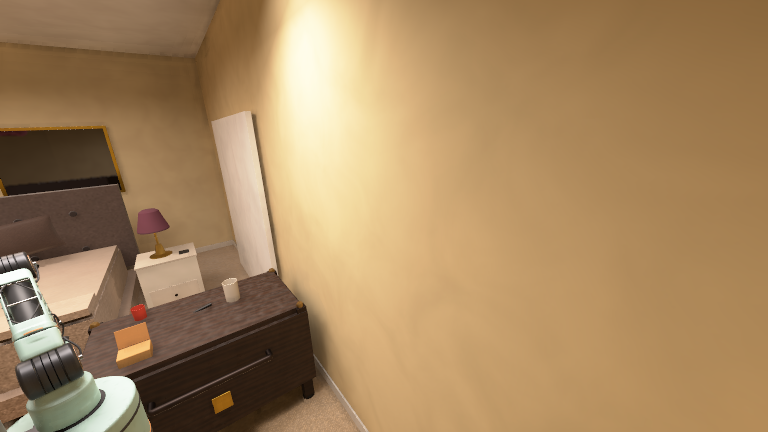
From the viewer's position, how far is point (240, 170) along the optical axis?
9.744 feet

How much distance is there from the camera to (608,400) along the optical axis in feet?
2.073

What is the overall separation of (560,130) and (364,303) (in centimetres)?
119.3

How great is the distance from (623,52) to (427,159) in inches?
20.22

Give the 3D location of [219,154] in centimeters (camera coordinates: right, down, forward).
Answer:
(-222.4, -83.1, 389.4)

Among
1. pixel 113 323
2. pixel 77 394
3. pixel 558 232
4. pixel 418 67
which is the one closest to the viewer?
pixel 558 232

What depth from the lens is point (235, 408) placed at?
1.810 meters

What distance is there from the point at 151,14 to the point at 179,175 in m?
2.452

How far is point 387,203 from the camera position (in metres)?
1.144

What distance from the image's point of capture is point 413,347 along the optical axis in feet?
3.972

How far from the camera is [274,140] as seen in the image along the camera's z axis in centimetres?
212.3

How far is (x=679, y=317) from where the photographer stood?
19.98 inches

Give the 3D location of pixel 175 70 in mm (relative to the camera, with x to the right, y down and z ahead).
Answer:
(-3095, -2160, 4275)

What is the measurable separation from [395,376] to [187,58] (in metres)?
5.249

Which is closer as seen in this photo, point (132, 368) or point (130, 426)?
point (130, 426)

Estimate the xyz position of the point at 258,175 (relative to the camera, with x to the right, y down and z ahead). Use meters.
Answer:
(-1.091, -0.352, 2.504)

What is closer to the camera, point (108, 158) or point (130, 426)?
point (130, 426)

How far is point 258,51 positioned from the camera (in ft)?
6.545

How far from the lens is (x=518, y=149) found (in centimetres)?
67.5

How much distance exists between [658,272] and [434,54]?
0.720 meters

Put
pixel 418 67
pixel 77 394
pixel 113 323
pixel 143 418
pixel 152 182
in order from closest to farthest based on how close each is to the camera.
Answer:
pixel 418 67, pixel 77 394, pixel 143 418, pixel 113 323, pixel 152 182

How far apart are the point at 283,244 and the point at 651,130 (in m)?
2.473

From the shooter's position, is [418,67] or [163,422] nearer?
[418,67]
